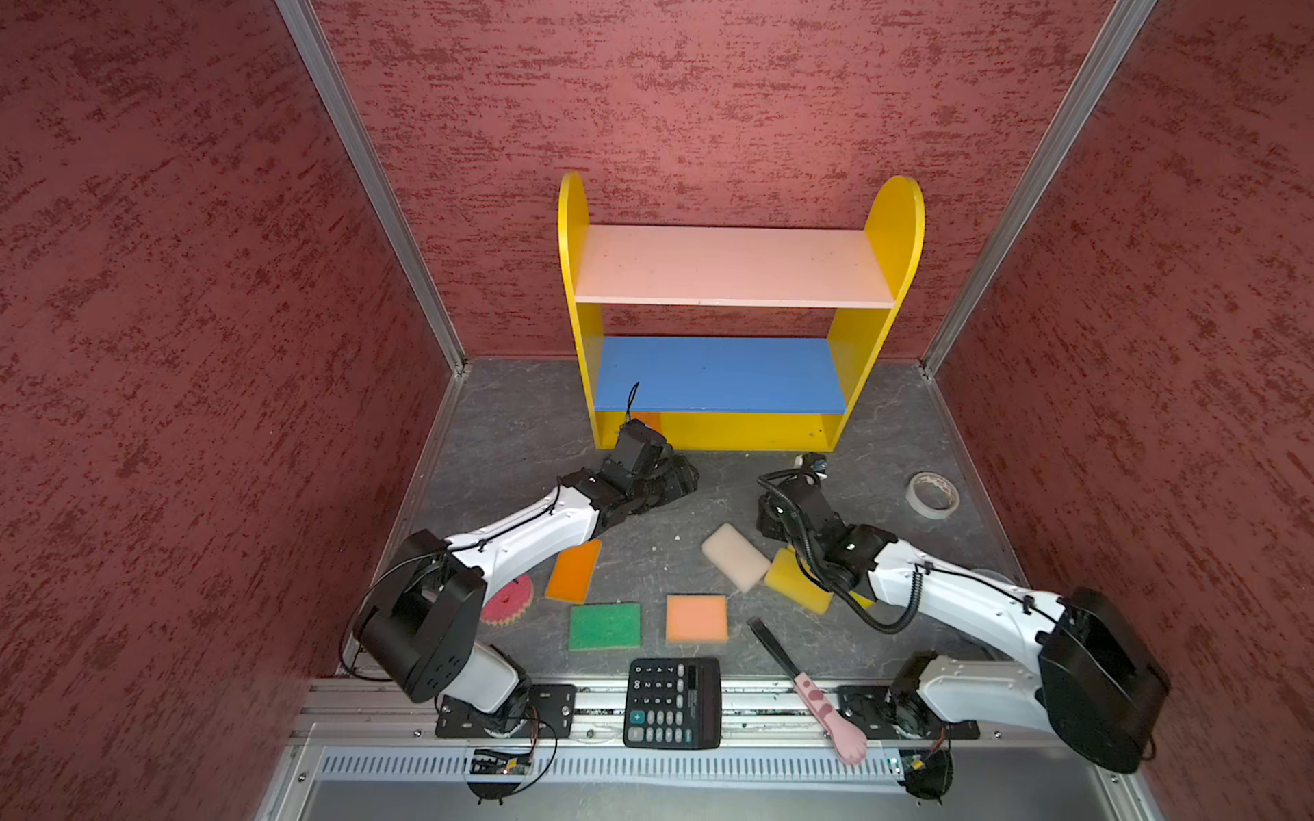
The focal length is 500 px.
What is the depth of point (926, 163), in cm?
90.1
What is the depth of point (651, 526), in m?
0.954
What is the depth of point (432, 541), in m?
0.467
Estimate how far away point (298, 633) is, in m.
0.750
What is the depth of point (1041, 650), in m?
0.428
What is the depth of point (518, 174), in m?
0.910
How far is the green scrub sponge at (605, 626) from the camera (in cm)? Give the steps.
True span: about 12.3 cm
Opposite edges: (568, 626), (642, 626)
Span in pixels = 642 - 568 = 74 px
Depth = focal length * true span / span in pixels = 500 * 12.3 / 74 = 83.1 cm
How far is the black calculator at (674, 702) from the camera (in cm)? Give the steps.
True span: about 14.3 cm
Opposite edges: (626, 702), (721, 702)
Span in pixels = 721 - 626 = 95 px
Depth = focal length * true span / span in pixels = 500 * 14.3 / 95 = 75.3 cm
